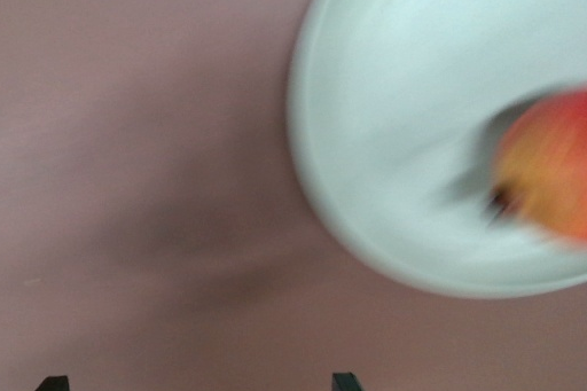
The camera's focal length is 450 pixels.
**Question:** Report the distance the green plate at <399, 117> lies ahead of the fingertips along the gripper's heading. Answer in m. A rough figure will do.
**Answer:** About 0.09 meters.

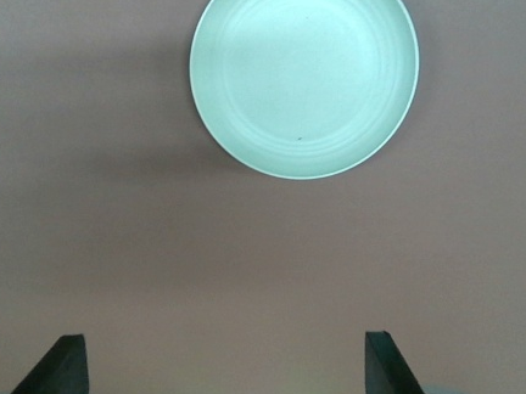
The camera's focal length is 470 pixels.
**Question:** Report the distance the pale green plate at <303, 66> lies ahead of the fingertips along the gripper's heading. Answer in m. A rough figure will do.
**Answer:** About 0.33 meters.

